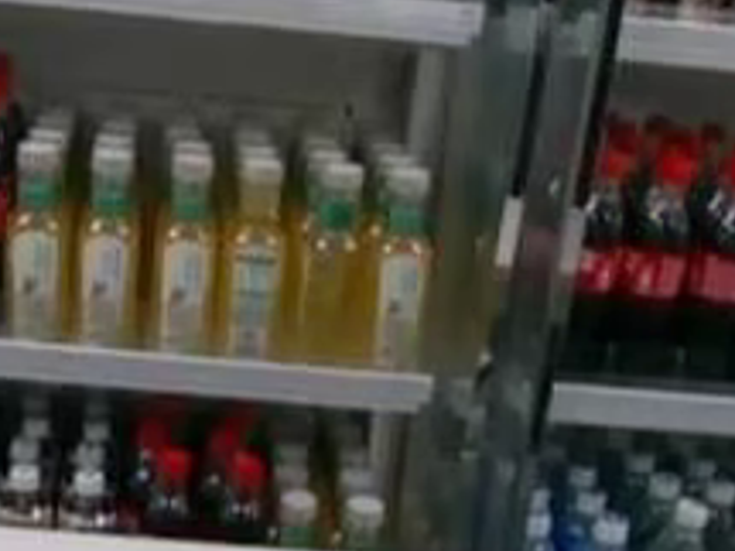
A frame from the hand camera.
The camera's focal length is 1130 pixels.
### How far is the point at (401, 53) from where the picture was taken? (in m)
~1.431m

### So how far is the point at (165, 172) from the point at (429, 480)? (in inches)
~15.9in

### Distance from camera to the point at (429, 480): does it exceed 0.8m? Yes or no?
yes

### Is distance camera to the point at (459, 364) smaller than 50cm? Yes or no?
no

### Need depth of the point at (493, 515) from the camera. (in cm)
~107.5cm

